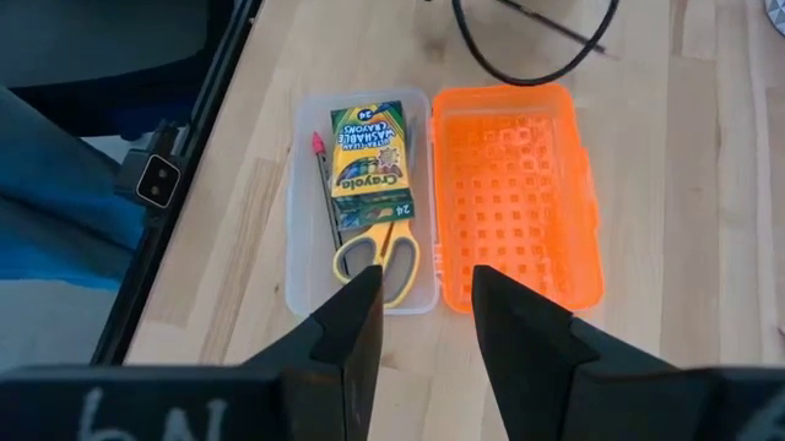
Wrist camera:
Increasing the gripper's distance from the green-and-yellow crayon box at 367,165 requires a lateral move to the right.
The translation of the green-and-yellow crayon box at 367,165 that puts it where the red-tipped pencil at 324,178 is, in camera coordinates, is 45 mm left, 7 mm down and 37 mm forward.
